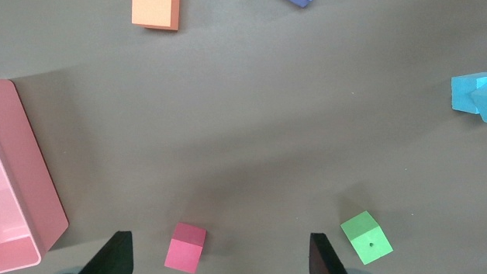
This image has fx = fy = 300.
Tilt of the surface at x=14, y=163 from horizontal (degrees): 85
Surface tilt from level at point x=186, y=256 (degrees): 3
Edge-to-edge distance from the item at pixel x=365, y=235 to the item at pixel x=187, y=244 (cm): 26.7
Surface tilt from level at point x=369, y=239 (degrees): 3
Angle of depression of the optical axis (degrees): 76
